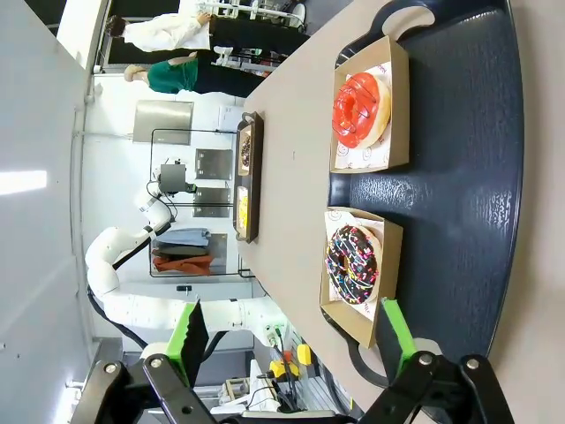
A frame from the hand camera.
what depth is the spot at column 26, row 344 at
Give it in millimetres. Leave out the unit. 1894
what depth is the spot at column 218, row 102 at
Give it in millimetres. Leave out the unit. 3890
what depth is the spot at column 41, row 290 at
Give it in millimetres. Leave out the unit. 2352
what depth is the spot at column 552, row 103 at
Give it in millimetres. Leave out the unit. 159
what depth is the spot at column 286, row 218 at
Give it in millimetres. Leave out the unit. 685
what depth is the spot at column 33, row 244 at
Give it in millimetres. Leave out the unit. 2246
